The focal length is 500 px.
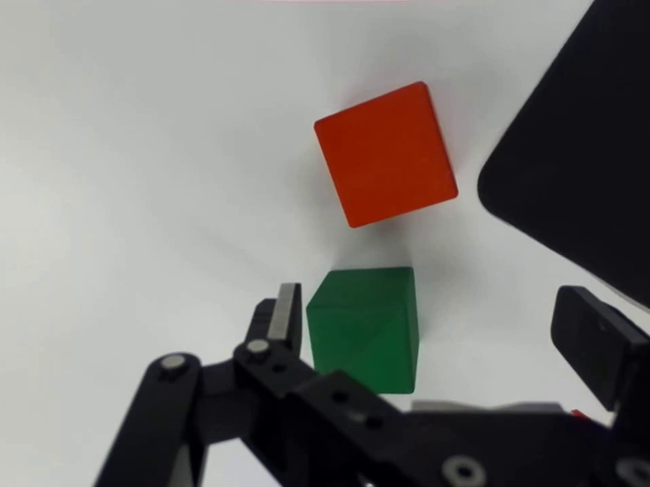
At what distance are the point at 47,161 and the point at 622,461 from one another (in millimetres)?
344

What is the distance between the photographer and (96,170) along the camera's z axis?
31.5cm

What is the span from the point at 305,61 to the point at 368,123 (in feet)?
0.237

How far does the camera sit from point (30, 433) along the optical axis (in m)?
0.405

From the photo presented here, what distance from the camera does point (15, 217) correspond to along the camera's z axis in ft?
1.123

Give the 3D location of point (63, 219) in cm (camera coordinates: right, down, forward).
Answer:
(-17.1, -1.6, 33.3)

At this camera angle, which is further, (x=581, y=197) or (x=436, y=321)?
(x=436, y=321)

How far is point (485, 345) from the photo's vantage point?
0.284 metres

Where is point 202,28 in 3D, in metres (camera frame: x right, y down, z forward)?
(-0.066, -0.117, 0.272)

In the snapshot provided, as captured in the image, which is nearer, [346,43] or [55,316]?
[346,43]

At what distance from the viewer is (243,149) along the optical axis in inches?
11.29

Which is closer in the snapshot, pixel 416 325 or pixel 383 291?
pixel 383 291

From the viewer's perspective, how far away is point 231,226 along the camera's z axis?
0.303 m

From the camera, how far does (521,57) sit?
235 millimetres

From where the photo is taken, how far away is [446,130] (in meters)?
0.254

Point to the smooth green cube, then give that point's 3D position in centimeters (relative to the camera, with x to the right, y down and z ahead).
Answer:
(364, 331), at (2.0, 4.4, 24.6)

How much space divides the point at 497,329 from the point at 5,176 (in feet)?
1.070

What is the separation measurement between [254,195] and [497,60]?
150mm
